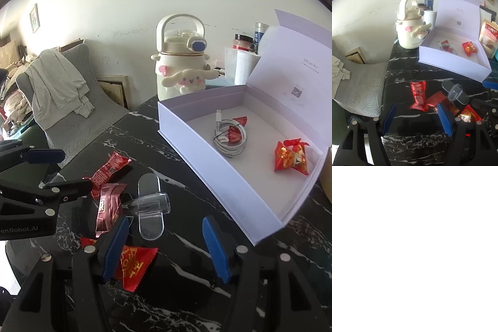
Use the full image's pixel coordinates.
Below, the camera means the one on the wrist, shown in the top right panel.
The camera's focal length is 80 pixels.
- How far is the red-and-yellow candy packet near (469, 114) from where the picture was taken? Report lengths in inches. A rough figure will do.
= 4
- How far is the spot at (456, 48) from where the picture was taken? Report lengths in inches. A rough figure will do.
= 10
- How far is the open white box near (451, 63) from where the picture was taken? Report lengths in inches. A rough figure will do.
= 7
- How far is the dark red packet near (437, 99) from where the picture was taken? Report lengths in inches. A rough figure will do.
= 6
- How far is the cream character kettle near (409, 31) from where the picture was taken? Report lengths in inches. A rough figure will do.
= 8
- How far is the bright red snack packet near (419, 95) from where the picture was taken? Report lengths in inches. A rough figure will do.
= 6
